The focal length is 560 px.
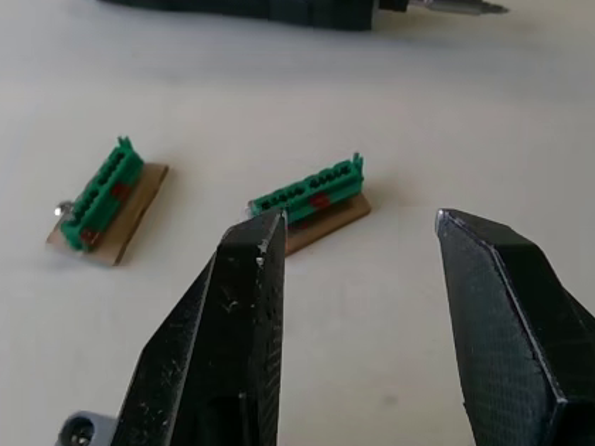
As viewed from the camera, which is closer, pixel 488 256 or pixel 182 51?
pixel 488 256

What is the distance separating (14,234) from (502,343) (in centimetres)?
21.1

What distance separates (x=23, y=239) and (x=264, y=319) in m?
0.19

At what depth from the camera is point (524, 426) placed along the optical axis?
0.216 feet

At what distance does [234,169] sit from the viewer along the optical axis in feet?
0.81

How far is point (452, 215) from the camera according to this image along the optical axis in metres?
0.10

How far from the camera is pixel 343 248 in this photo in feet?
0.73

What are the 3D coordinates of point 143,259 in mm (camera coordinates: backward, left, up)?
(-221, 60, -14)

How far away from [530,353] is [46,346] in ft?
0.60

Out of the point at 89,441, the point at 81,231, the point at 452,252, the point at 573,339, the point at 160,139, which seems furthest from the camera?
the point at 160,139

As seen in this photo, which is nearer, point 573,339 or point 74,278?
point 573,339

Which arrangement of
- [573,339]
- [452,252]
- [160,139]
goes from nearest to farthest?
[573,339] → [452,252] → [160,139]

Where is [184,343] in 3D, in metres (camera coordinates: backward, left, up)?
(-0.067, 0.013, -0.014)

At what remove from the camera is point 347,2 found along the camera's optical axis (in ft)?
0.89

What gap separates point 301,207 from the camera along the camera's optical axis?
21.9 centimetres

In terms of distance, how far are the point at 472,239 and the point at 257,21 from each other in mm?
252

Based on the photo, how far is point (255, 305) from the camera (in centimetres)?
6.8

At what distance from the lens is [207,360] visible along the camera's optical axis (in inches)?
2.46

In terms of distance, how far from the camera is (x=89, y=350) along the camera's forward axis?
0.20 metres

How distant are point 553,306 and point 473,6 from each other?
0.843 feet

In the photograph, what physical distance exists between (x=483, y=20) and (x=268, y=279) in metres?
0.28

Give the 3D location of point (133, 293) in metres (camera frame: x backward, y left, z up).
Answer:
(-0.213, 0.061, -0.026)

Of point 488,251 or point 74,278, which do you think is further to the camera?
point 74,278
